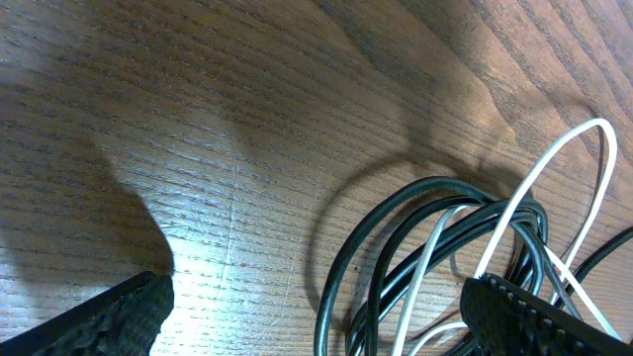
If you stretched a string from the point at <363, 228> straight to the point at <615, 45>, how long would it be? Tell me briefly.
About 14.5 cm apart.

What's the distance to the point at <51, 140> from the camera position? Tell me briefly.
About 7.6 cm.

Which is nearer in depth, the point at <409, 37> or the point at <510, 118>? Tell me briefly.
The point at <409, 37> is closest.

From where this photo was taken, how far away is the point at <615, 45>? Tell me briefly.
It's about 14.6 cm away.

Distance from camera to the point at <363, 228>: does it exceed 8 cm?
Yes

